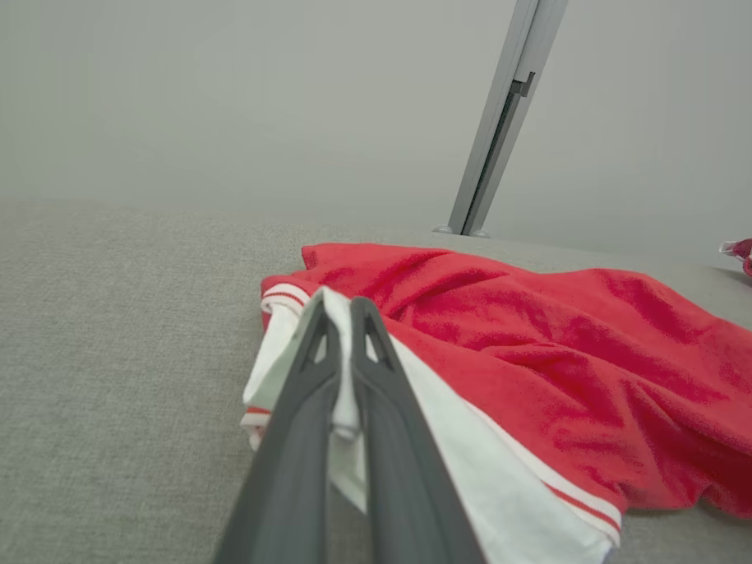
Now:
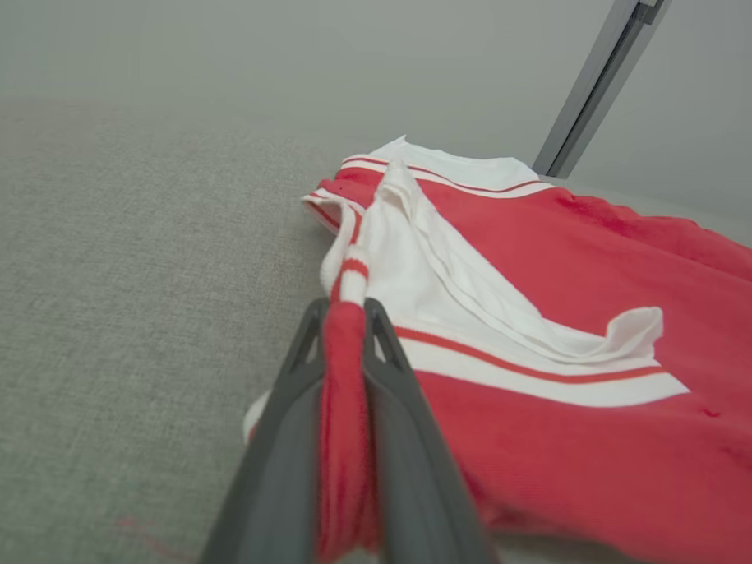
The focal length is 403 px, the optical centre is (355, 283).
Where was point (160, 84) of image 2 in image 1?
[101, 172]
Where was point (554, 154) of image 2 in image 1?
[465, 209]
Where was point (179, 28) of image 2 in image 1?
[116, 123]
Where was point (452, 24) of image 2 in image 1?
[359, 108]
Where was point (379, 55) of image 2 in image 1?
[299, 137]
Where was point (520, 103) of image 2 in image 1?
[428, 169]
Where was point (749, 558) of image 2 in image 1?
hidden
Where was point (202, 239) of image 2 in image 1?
[112, 318]
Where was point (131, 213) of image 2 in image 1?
[50, 300]
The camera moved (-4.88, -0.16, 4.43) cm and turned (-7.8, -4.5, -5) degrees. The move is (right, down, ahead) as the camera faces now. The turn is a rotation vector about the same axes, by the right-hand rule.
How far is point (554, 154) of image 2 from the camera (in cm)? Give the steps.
In image 1: (465, 209)
Lens distortion: small
With the camera's turn undone = (465, 209) rotated by (7.8, 4.5, 5) degrees = (513, 160)
Parallax in x = 513 − 554 = -41 px
Pixels from centre = 513 − 355 = 158 px
Depth = (focal length × move right − pixels from centre × move ahead) ÷ parallax = (403 × (-4.88) − 158 × 4.43) ÷ (-41) = (-1966.64 − 699.94) ÷ (-41) = -2666.58 ÷ (-41) = 65.0 cm
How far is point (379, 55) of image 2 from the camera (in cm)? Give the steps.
In image 1: (299, 137)
Lens distortion: small
With the camera's turn undone = (299, 137) rotated by (7.8, 4.5, 5) degrees = (345, 69)
Parallax in x = 345 − 379 = -34 px
Pixels from centre = 345 − 355 = -10 px
Depth = (focal length × move right − pixels from centre × move ahead) ÷ parallax = (403 × (-4.88) − (-10) × 4.43) ÷ (-34) = (-1966.64 − (-44.3)) ÷ (-34) = -1922.34 ÷ (-34) = 56.5 cm
